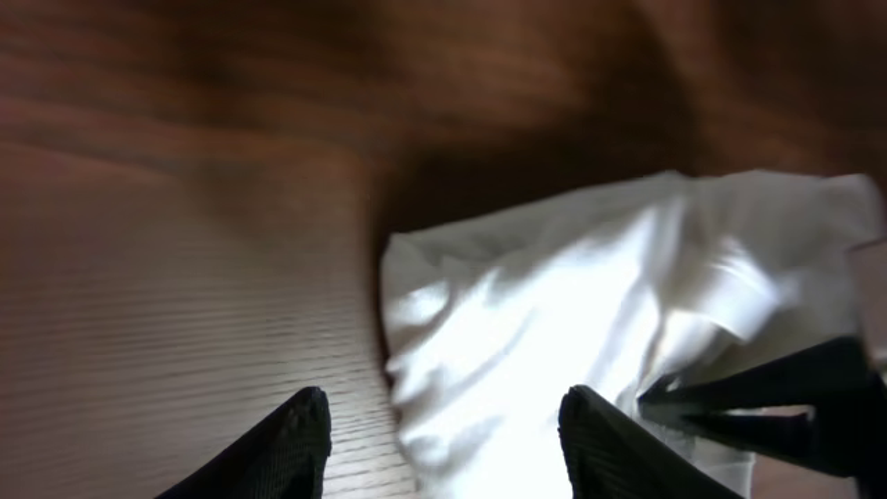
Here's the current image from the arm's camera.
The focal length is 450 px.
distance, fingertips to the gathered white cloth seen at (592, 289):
12.1 cm.
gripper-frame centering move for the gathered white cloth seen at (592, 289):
6.4 cm to the right; 2.9 cm down.
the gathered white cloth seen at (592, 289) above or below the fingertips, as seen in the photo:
Above.
